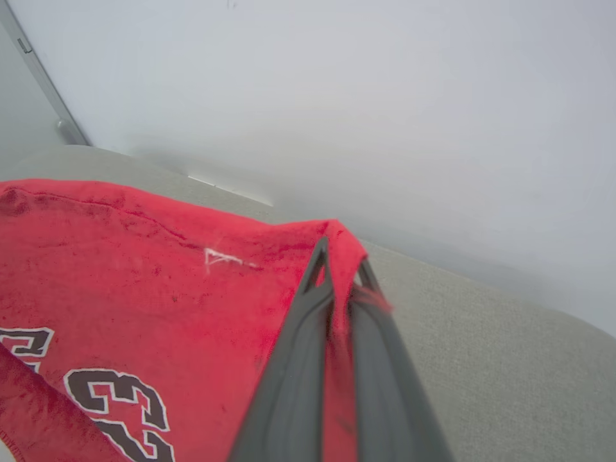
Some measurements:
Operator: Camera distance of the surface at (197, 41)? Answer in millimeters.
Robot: 567 millimeters from the camera.
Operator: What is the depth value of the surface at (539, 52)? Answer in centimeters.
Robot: About 34.5 centimeters from the camera.
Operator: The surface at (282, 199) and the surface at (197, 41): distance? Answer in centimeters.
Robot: Approximately 34.9 centimeters.
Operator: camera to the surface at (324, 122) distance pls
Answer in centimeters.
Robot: It's about 55.5 centimeters away.
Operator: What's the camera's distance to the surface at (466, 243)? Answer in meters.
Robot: 0.591 meters from the camera.
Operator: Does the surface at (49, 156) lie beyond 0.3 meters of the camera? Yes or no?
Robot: Yes.
